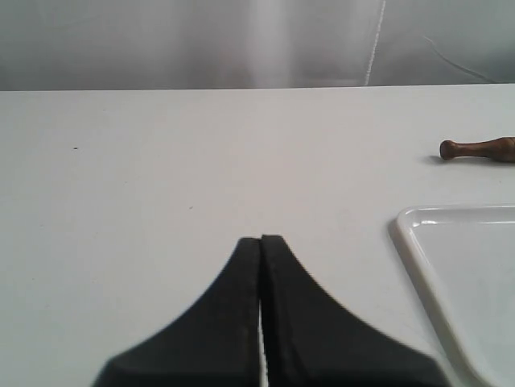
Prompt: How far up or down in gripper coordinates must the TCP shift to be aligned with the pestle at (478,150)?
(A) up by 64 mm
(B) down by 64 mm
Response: B

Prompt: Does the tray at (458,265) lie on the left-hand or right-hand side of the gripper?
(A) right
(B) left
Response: A

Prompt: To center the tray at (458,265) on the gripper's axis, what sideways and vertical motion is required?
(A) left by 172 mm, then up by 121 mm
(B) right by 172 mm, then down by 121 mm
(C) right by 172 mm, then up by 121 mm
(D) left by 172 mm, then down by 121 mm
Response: B

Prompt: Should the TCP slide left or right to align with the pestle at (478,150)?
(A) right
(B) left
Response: A

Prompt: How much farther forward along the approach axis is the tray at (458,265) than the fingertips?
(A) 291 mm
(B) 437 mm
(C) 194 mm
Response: C

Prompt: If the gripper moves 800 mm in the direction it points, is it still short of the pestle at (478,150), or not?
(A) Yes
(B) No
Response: B

